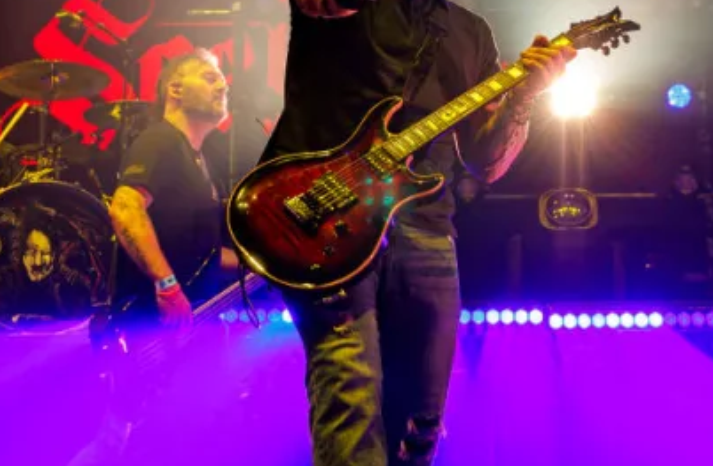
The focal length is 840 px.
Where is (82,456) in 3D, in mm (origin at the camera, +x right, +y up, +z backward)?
(-890, -728, -2803)

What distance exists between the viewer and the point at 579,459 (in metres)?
2.93

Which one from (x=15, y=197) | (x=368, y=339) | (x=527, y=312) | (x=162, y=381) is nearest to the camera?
(x=368, y=339)

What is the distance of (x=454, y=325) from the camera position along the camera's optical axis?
6.82 feet

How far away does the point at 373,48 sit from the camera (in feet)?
6.87

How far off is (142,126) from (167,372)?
121 inches

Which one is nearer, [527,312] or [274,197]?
[274,197]

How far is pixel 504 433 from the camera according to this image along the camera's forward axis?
2992mm

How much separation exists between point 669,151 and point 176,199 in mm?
3922

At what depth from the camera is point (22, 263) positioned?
5.20 metres

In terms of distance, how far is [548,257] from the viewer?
17.9 feet

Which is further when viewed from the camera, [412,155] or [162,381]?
[162,381]

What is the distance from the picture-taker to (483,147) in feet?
7.34

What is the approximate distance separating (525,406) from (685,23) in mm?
4099

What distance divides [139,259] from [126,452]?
73 centimetres

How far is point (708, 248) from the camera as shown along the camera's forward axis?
18.7 feet

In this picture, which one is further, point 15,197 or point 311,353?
point 15,197

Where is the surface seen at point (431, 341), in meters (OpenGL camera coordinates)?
(0.18, -0.26, -2.02)

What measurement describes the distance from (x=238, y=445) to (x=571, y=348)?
5.34 ft

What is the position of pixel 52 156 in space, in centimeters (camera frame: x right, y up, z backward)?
(-209, 53, -589)

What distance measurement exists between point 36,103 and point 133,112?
4.27ft

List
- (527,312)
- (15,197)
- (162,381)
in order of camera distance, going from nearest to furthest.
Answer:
(162,381) < (527,312) < (15,197)

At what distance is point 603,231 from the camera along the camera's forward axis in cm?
565
